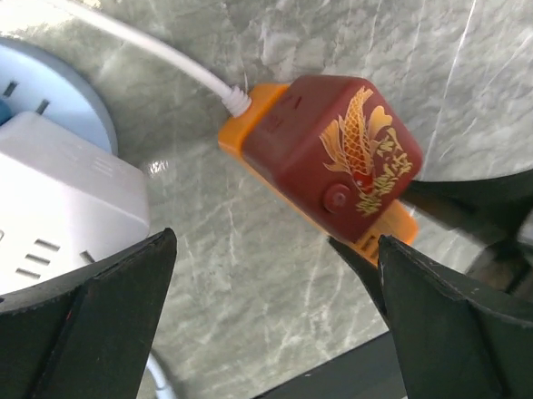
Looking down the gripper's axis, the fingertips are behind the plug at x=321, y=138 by 2.7 cm.
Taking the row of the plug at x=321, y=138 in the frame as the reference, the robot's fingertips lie below it.
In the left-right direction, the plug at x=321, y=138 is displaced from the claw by 1.8 cm to the right.
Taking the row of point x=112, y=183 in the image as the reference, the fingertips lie below it.
